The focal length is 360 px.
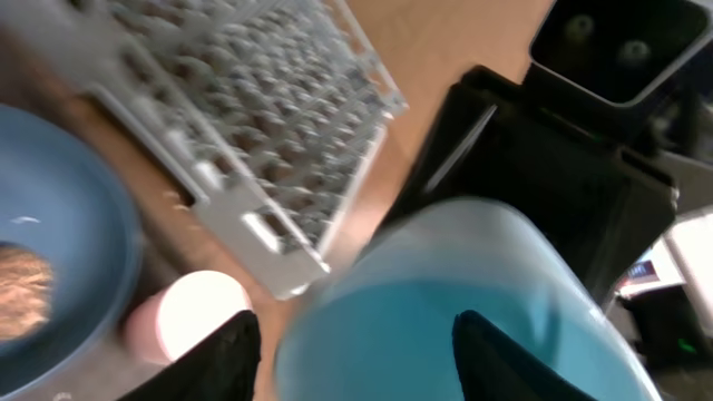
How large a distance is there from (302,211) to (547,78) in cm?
42.2

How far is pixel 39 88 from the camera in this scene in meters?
0.323

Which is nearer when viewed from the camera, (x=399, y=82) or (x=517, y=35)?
(x=517, y=35)

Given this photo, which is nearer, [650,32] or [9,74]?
[650,32]

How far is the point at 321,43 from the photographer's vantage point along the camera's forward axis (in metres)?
0.725

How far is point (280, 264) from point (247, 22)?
39.5 centimetres

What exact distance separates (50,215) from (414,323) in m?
0.338

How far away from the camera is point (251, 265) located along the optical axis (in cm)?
43.4

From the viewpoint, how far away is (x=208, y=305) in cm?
29.3

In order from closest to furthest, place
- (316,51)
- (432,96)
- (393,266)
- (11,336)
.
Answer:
(393,266), (11,336), (316,51), (432,96)

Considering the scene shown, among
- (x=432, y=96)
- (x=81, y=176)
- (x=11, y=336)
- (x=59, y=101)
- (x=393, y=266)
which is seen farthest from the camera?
(x=432, y=96)

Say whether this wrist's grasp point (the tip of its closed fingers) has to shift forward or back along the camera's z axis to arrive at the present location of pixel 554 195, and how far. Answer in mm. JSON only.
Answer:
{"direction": "forward", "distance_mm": 52}

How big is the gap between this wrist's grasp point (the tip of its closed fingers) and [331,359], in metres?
0.017

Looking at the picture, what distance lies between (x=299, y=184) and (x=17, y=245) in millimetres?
327

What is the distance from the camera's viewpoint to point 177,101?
33.0 centimetres

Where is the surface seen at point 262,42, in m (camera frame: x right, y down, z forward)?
(-0.157, -0.255, 0.582)

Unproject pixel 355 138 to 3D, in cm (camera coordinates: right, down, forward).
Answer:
(-0.6, -11.5, 66.9)

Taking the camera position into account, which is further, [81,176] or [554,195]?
[81,176]

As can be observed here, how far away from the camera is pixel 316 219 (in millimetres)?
524

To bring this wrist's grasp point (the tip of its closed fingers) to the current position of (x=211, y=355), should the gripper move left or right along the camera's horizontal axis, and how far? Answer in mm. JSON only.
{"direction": "left", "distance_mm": 27}

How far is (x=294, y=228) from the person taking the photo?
0.387 metres

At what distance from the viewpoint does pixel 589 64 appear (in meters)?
0.124

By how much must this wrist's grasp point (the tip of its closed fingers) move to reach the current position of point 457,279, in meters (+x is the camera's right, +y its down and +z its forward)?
(0.027, -0.013, 0.001)

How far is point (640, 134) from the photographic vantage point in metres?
0.135

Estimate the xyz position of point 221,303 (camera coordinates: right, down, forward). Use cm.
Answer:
(-11.6, 8.6, 30.2)

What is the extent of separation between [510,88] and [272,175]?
40.8cm

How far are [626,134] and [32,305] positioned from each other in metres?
0.367
